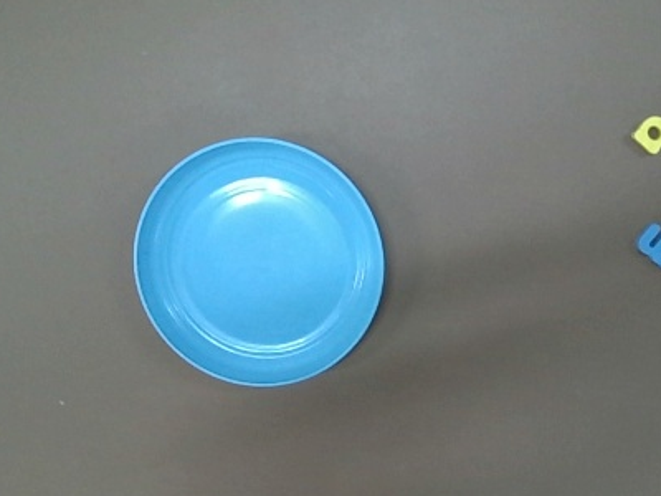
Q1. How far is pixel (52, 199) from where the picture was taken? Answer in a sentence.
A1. I'd say 53.6 cm.

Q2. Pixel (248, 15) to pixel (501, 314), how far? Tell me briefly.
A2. Around 31.1 cm, point to point.

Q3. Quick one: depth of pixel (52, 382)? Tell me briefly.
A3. Close to 55.7 cm.

